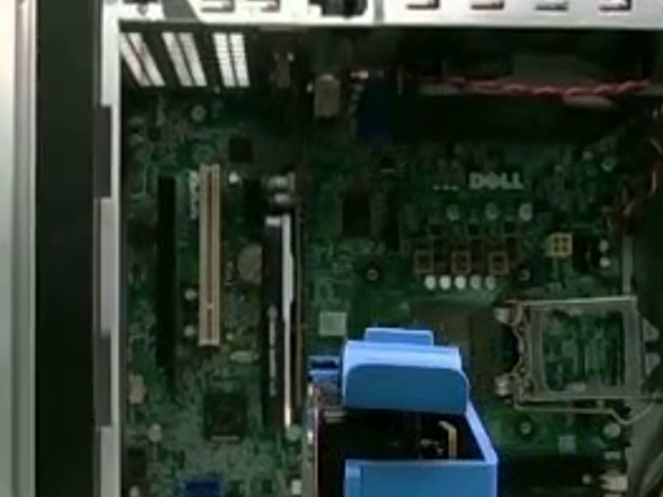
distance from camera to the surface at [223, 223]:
48 centimetres
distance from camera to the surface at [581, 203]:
50 centimetres
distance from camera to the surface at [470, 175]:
49 centimetres
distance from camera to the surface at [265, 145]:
49 centimetres
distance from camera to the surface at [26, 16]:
51 centimetres
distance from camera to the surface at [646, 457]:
49 centimetres
